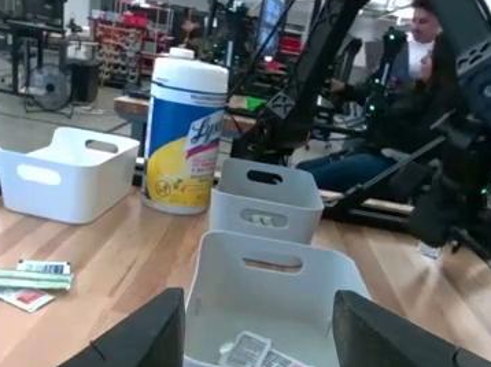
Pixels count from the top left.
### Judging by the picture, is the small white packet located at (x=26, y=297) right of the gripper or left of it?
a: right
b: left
b: left

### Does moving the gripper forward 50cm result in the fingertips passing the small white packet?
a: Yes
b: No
a: Yes

